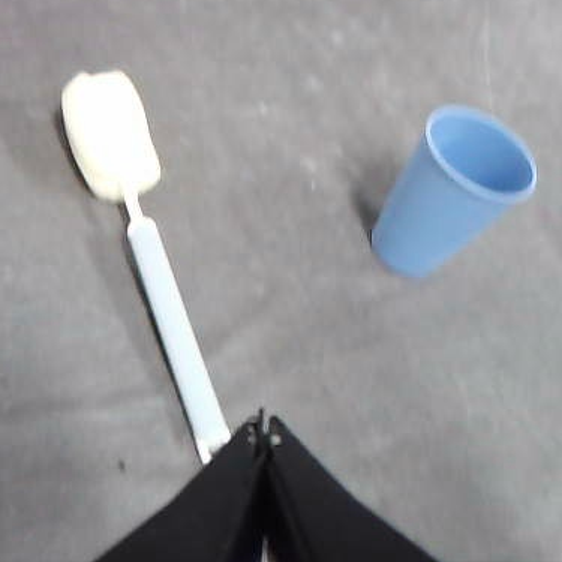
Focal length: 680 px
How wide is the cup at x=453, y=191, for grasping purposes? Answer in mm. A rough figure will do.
It measures about 69 mm.

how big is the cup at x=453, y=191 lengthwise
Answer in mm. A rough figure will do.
I'd say 123 mm.

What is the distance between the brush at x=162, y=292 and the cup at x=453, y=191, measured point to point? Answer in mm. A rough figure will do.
I'd say 192 mm.

